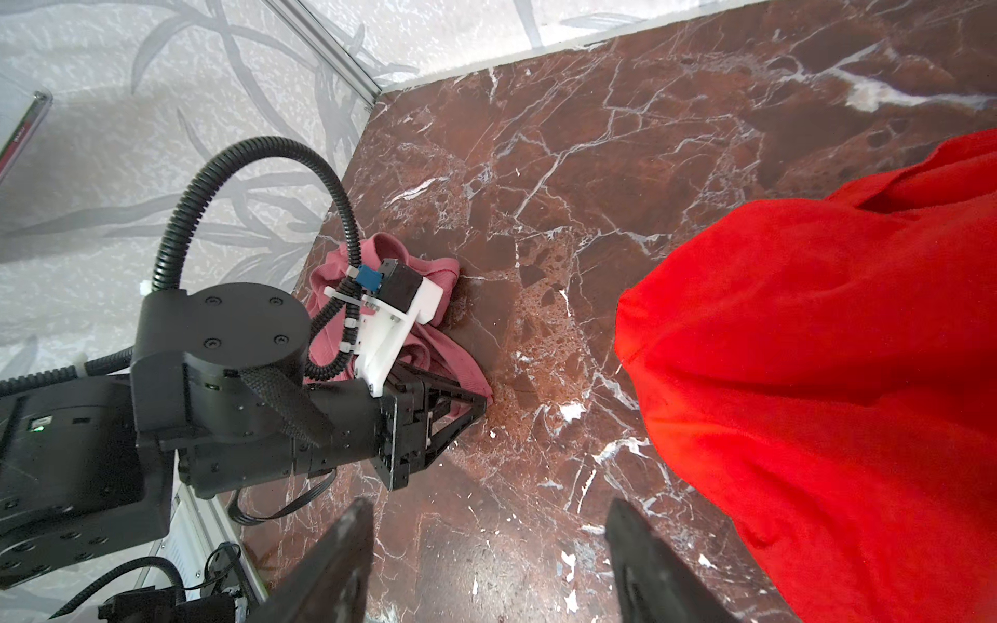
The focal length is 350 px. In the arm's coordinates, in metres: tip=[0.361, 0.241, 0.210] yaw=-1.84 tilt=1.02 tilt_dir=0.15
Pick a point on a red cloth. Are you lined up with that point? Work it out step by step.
Red cloth: at (808, 334)
Going straight down, the gripper lands at: (639, 492)
Gap right in the image ≈ 0.102 m
Gap up in the image ≈ 0.064 m
Image right, in the arm's axes = (cos(yaw), sin(yaw)) = (cos(-1.84), sin(-1.84)) = (-0.266, -0.964)
Image up, in the arm's axes = (-sin(yaw), cos(yaw)) = (0.964, -0.266)
Move = gap right * image right + gap up * image up = 0.102 * (-0.266, -0.964) + 0.064 * (0.964, -0.266) = (0.035, -0.115) m
New position = tip + move = (0.361, 0.241) + (0.035, -0.115) = (0.396, 0.126) m
Length of the move = sqrt(0.035^2 + (-0.115)^2) = 0.120 m
Lined up (within 0.02 m)? 0.120 >= 0.02, so no
